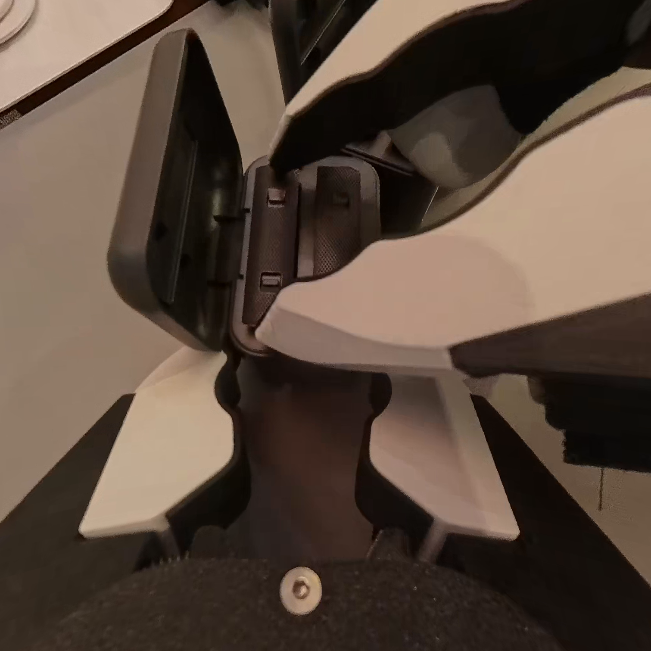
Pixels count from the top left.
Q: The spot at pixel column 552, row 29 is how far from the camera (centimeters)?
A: 6.9cm.
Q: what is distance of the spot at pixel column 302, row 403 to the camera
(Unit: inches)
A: Roughly 5.8in.
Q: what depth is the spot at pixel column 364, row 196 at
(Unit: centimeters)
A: I'd say 11.7cm.
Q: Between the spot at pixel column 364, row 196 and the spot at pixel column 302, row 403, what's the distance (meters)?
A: Somewhere around 0.084m.
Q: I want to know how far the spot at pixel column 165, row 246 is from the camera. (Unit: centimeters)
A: Somewhere near 7.8cm.
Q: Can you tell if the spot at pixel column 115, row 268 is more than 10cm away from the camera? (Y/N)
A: N
